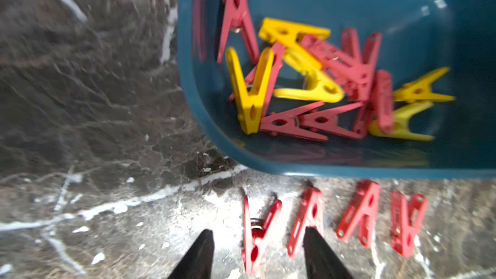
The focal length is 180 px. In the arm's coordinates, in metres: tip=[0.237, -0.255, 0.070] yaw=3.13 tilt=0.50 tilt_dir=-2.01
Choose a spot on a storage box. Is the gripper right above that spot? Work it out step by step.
Storage box: at (367, 172)
Where the gripper would land: (241, 197)
Gap right in the picture: about 0.055 m
Gap up in the picture: about 0.032 m
Picture right, in the arm's axes = (cos(yaw), sin(yaw)) = (cos(3.13), sin(3.13)) = (-1.000, 0.012)
Picture up, in the arm's axes = (-sin(yaw), cos(yaw)) = (-0.012, -1.000)
Move = gap right * picture right + gap up * picture up = 0.055 * (-1.000, 0.012) + 0.032 * (-0.012, -1.000) = (-0.055, -0.031) m
Goal = tip + move = (0.237, -0.255) + (-0.055, -0.031) = (0.182, -0.286) m
Length of the move = sqrt((-0.055)^2 + (-0.031)^2) = 0.063 m
Lined up (within 0.02 m)? 0.063 >= 0.02, so no
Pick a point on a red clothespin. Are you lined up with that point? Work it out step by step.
Red clothespin: at (252, 251)
Where the gripper would land: (241, 197)
Gap right in the picture: about 0.008 m
Gap up in the picture: about -0.039 m
Picture right, in the arm's axes = (cos(yaw), sin(yaw)) = (cos(3.13), sin(3.13)) = (-1.000, 0.012)
Picture up, in the arm's axes = (-sin(yaw), cos(yaw)) = (-0.012, -1.000)
Move = gap right * picture right + gap up * picture up = 0.008 * (-1.000, 0.012) + (-0.039) * (-0.012, -1.000) = (-0.008, 0.039) m
Goal = tip + move = (0.237, -0.255) + (-0.008, 0.039) = (0.229, -0.216) m
Length of the move = sqrt((-0.008)^2 + 0.039^2) = 0.040 m
Lined up (within 0.02 m)? 0.040 >= 0.02, so no
